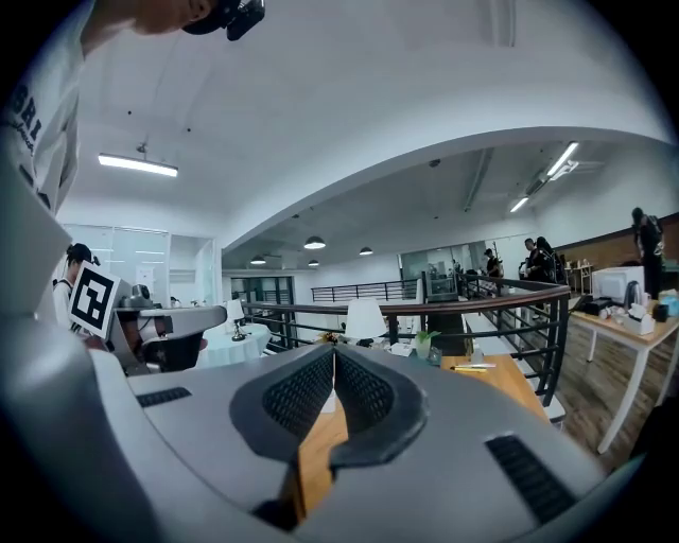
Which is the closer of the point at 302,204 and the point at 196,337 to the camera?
the point at 196,337

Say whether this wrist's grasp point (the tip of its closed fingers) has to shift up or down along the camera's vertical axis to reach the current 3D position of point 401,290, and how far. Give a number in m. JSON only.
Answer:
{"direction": "down", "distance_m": 0.906}

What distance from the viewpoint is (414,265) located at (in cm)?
625.6

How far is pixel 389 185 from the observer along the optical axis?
3.582 metres

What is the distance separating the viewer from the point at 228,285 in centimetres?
574.4

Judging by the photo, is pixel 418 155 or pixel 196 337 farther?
pixel 418 155

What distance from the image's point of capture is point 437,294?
5.714 metres

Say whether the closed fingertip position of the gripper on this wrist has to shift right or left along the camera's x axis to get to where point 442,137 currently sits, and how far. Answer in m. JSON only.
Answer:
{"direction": "right", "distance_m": 0.822}

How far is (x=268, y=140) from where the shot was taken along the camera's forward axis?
217.9 centimetres

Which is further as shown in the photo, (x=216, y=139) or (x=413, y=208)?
(x=413, y=208)

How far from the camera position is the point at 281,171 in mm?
2005

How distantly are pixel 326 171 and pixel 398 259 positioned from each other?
5364 mm

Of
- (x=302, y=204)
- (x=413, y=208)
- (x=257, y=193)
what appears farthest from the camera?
(x=413, y=208)

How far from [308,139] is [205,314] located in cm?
234.8

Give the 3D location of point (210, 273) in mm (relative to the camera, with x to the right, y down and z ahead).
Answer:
(-2739, 129, 2975)

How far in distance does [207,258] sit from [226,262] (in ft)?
7.918

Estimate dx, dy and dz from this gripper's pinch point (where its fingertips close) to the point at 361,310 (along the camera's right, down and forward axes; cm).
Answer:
(13.2, 16.4, 68.1)

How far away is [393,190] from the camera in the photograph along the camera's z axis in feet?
12.464

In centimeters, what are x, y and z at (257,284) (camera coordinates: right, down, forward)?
(-366.4, 81.6, 697.8)

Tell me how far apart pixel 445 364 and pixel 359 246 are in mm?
6213

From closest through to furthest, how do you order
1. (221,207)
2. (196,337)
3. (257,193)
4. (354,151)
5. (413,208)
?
1. (196,337)
2. (354,151)
3. (257,193)
4. (221,207)
5. (413,208)

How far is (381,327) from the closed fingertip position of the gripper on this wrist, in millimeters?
722

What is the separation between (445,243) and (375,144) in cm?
520.1

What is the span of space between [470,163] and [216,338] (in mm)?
5386

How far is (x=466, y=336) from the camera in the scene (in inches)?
34.24

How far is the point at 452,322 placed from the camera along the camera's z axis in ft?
15.379

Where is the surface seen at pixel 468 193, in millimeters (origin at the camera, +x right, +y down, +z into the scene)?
(3903, -2181, 3704)
